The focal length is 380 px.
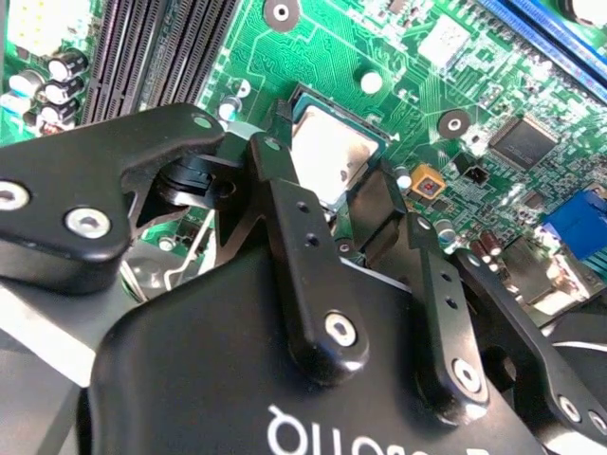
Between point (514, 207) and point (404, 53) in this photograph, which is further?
point (514, 207)

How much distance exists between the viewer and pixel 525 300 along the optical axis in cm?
15.8

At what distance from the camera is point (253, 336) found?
2.61 inches

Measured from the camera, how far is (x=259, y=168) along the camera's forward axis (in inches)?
3.97

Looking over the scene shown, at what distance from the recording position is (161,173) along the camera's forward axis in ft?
0.341

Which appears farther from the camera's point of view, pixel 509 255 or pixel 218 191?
pixel 509 255

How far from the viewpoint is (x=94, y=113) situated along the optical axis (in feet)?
0.460

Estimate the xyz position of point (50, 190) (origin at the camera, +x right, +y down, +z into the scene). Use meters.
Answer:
(-0.043, -0.006, 0.064)

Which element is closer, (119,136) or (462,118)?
(119,136)

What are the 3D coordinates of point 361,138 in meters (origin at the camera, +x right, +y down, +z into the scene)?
(0.023, -0.033, 0.144)

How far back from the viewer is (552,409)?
0.282 ft

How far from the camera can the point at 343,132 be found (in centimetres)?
14.3

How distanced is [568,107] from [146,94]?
0.155 meters

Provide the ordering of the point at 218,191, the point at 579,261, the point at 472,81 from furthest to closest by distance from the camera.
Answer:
the point at 579,261
the point at 472,81
the point at 218,191

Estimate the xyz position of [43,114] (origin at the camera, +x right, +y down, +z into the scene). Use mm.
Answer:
(-93, -41, 134)

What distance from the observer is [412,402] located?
2.80 inches

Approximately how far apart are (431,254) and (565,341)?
7.4 centimetres

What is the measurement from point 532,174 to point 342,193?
7.9 centimetres

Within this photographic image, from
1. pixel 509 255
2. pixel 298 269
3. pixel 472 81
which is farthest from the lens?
pixel 509 255

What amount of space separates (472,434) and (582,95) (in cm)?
12.7

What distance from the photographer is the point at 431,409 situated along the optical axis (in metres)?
0.072
